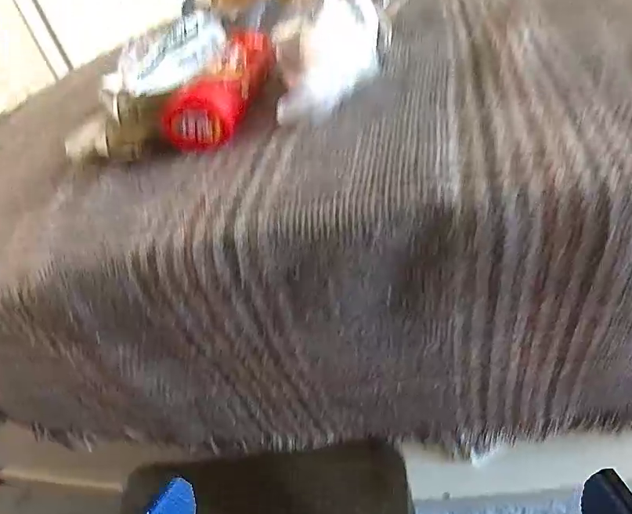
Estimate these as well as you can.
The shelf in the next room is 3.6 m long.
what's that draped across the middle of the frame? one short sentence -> It's a brownish-grey striped woven cloth with a fringed edge.
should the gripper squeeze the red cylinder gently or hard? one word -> Gently
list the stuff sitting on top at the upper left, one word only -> Packaging
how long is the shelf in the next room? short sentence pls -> The shelf in the next room is 3.6 m long.
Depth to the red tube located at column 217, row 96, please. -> It's 0.207 meters away.
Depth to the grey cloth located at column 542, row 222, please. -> Maybe 0.135 meters.
